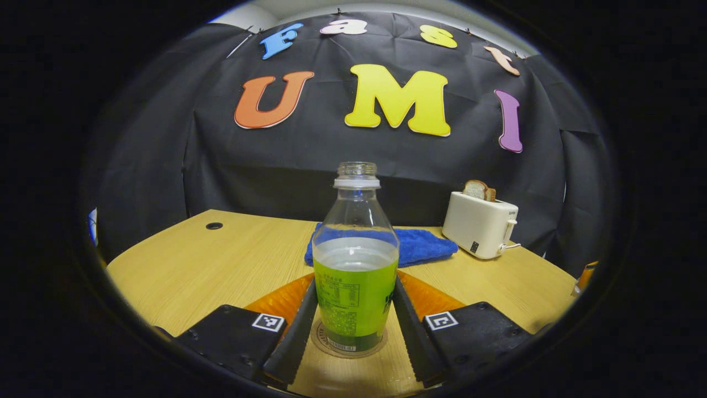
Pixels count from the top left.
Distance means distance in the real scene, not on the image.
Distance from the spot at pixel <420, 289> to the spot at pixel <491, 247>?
34.3cm

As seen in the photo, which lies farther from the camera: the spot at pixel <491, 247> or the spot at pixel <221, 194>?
The spot at pixel <221, 194>

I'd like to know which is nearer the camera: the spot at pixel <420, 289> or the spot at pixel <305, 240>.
The spot at pixel <420, 289>

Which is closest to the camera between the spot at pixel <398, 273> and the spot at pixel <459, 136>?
The spot at pixel <398, 273>

